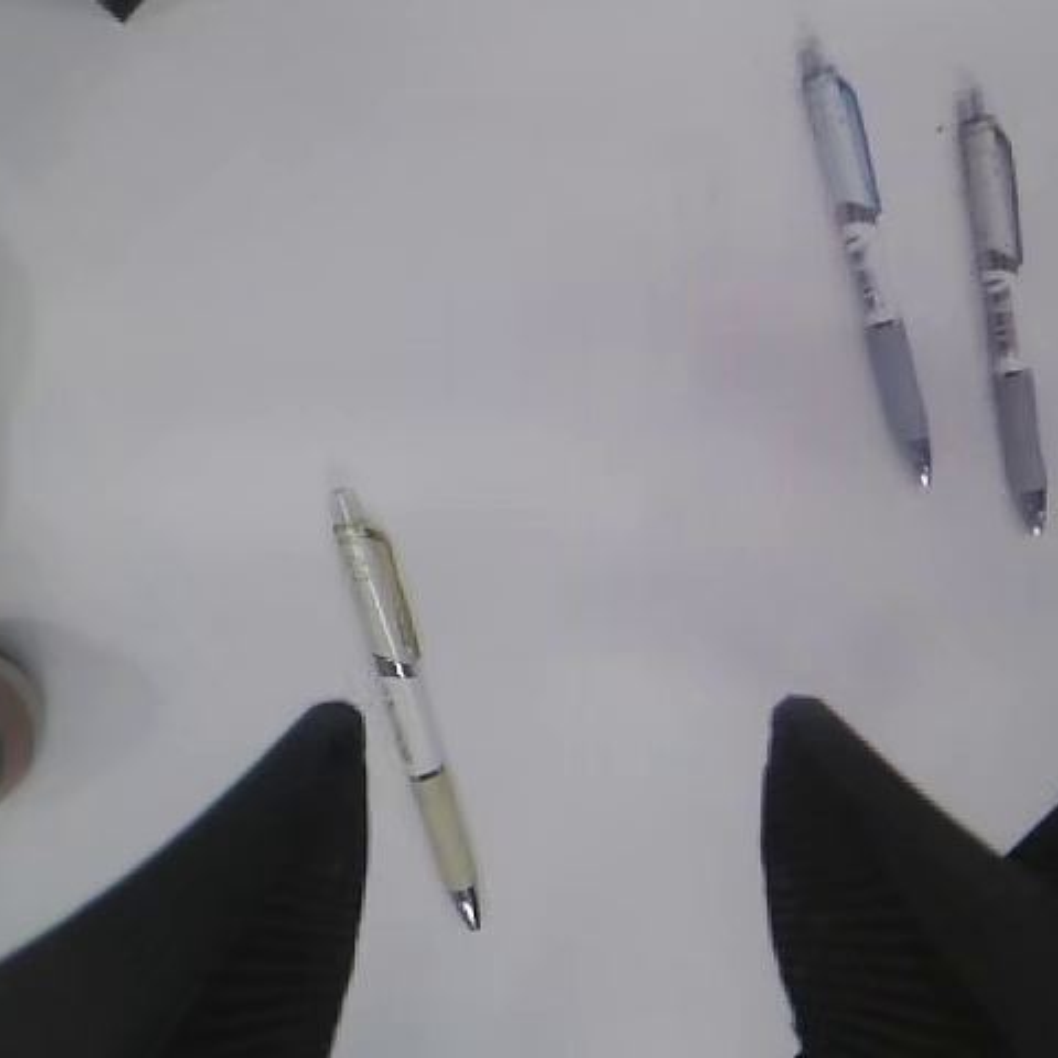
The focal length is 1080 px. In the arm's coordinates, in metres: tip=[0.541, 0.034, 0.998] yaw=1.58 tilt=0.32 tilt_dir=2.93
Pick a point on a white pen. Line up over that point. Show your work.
White pen: pixel (990, 175)
Spot straight below the gripper: (505, 549)
Error right in the image ≈ 0.155 m
Error up in the image ≈ 0.123 m
Image right, in the arm's axes = (cos(yaw), sin(yaw)) = (cos(1.58), sin(1.58)) = (-0.009, 1.000)
Image up, in the arm's axes = (-sin(yaw), cos(yaw)) = (-1.000, -0.009)
Move = error right × image right + error up × image up = 0.155 × (-0.009, 1.000) + 0.123 × (-1.000, -0.009) = (-0.124, 0.154) m
New position = tip + move = (0.541, 0.034) + (-0.124, 0.154) = (0.417, 0.188) m
Distance to move = √((-0.124)² + 0.154²) = 0.198 m
Lined up before moving (within 0.02 m)? 0.198 ≥ 0.02, so no
